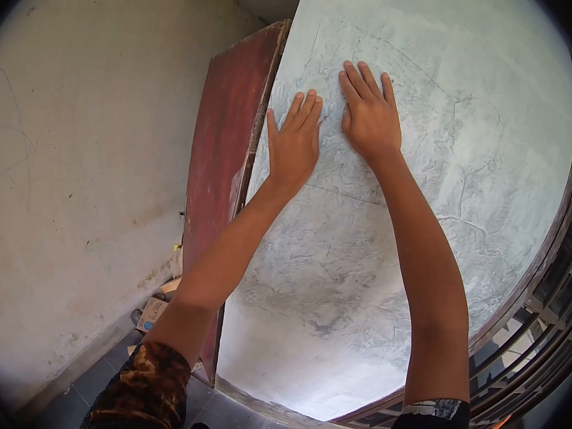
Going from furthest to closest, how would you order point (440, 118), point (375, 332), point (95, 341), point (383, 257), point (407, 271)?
1. point (95, 341)
2. point (375, 332)
3. point (383, 257)
4. point (440, 118)
5. point (407, 271)

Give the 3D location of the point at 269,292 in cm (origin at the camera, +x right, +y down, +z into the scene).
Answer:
(-3.8, 19.1, 51.4)

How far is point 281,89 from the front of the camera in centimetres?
34.4

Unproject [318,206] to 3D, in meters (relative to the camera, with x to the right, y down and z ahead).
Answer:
(0.060, -0.015, 0.397)

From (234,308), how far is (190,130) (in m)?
1.286

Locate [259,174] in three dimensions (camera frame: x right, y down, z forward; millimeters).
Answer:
(-52, -77, 419)

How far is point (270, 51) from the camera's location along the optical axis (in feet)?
1.149

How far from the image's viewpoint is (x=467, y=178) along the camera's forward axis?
27.1 cm

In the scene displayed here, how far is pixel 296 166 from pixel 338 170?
0.261 feet

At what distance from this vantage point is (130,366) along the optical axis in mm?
155

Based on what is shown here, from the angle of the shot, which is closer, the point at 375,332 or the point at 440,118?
the point at 440,118

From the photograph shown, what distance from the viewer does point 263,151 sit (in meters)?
0.400

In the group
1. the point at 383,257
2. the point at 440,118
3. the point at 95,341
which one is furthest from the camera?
the point at 95,341

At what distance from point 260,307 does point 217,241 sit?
12.63 inches

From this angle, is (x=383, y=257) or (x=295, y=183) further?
(x=383, y=257)

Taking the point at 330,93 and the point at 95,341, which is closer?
the point at 330,93

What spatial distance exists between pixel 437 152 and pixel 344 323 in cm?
41.5

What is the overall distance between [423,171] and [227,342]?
2.671 ft

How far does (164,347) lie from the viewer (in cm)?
19.3

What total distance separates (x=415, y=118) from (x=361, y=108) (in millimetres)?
104

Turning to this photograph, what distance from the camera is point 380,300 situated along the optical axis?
1.348 ft

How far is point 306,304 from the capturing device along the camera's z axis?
487 mm

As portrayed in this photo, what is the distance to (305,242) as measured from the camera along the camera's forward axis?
43.5cm
